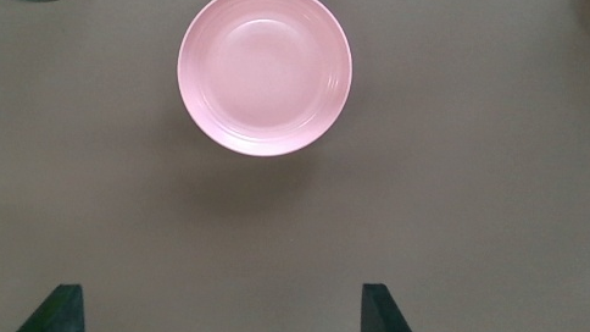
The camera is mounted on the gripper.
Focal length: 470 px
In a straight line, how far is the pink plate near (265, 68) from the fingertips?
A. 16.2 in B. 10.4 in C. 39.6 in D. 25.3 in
A

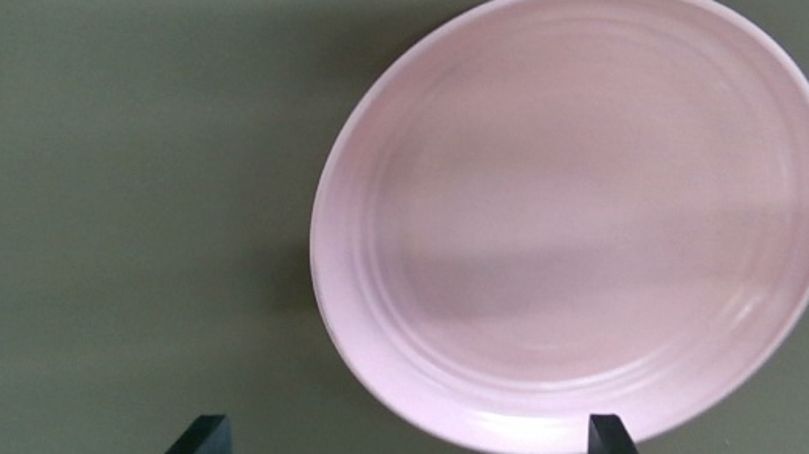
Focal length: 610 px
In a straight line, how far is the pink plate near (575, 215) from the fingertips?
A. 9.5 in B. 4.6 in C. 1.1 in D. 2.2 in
B

